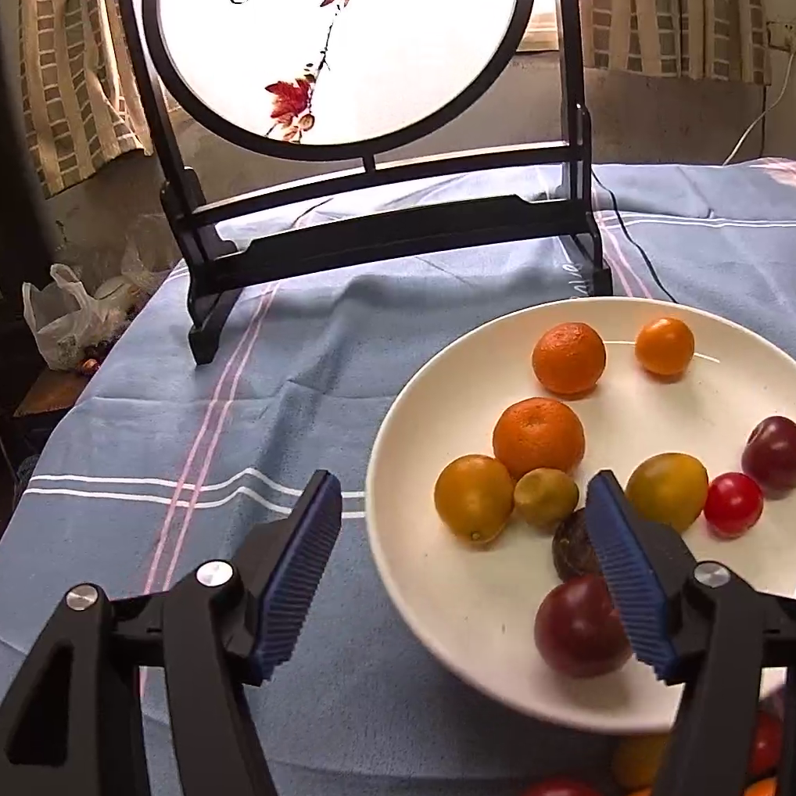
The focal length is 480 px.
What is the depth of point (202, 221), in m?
0.36
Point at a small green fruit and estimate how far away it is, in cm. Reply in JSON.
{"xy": [546, 497], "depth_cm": 19.5}
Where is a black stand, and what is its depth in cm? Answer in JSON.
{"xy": [390, 238], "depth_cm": 39.7}
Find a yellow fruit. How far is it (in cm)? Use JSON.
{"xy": [474, 500], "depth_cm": 20.0}
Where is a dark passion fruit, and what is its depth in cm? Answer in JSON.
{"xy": [575, 546], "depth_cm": 18.5}
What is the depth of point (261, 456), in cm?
25.7
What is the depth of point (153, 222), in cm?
100.3
